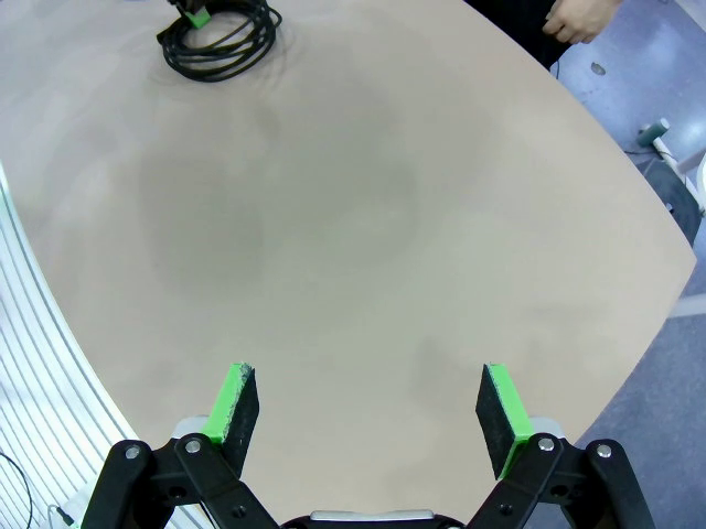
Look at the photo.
Question: Give me the range from the camera to pixel (41, 473). Report lengths in centimeters. Digits only.
Answer: 34.5

Question: Check the photo: how much farther is pixel (664, 459) than pixel (661, 297)? Report lengths in centimeters. Digits only.
Answer: 82.4

Question: How far does pixel (296, 47) lie from the point of view of this shot? Report lengths in centimeters. Digits only.
Answer: 39.3

